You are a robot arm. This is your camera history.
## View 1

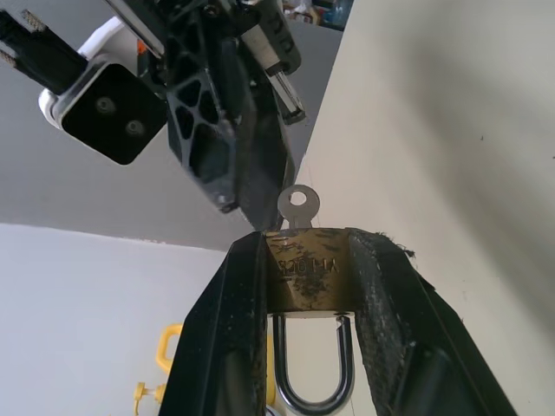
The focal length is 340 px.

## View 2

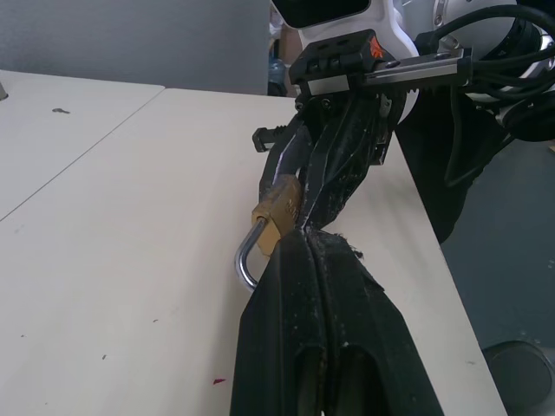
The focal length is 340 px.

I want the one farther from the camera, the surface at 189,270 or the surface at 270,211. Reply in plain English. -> The surface at 189,270 sits farther back.
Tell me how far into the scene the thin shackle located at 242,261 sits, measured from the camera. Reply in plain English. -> About 100 millimeters from the camera.
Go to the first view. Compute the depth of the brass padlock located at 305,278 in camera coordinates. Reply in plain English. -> The depth is 86 millimeters.
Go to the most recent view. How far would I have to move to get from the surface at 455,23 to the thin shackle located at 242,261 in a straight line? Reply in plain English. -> Looks like 207 millimeters.
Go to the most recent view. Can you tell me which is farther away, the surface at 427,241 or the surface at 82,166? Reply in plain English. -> The surface at 82,166 is the farther one.
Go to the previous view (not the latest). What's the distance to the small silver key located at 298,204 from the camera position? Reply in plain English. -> 109 millimeters or so.
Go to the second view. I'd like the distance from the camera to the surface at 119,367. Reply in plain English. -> 190 millimeters or so.
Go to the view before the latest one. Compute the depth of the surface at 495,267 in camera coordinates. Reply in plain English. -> About 178 millimeters from the camera.
